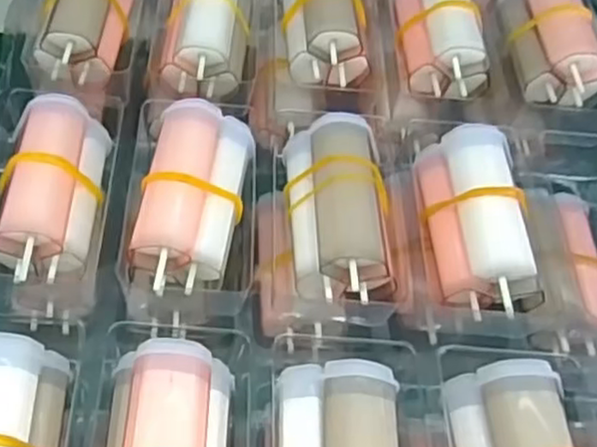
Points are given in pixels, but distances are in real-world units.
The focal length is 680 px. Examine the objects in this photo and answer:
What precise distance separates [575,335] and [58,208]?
199mm

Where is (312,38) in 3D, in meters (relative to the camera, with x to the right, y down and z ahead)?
(0.005, -0.078, 0.290)

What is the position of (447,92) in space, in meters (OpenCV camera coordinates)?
(0.064, -0.058, 0.310)

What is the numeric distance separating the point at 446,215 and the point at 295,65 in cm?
9.5

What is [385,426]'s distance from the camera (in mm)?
197

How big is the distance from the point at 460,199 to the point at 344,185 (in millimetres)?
44

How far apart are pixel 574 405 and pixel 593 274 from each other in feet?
0.199

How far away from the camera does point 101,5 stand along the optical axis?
28.3 cm

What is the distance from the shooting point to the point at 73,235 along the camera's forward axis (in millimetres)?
227

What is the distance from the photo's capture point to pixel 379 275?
23.3 centimetres

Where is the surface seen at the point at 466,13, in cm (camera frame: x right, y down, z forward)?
(7.1, -9.1, 30.7)

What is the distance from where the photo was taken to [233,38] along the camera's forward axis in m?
0.292

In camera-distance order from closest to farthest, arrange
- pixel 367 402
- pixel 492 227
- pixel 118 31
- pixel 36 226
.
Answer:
pixel 367 402 < pixel 36 226 < pixel 492 227 < pixel 118 31

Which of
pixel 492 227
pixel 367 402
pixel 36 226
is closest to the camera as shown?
pixel 367 402

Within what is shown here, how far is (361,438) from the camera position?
19.3 centimetres

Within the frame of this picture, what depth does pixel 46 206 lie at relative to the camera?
22.2 cm

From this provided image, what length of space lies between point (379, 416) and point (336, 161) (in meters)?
0.092

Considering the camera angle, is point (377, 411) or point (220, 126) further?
point (220, 126)

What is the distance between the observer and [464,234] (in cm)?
25.0

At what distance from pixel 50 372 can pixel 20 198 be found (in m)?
0.061

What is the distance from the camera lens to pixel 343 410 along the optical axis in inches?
7.77

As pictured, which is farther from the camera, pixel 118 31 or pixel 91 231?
pixel 118 31
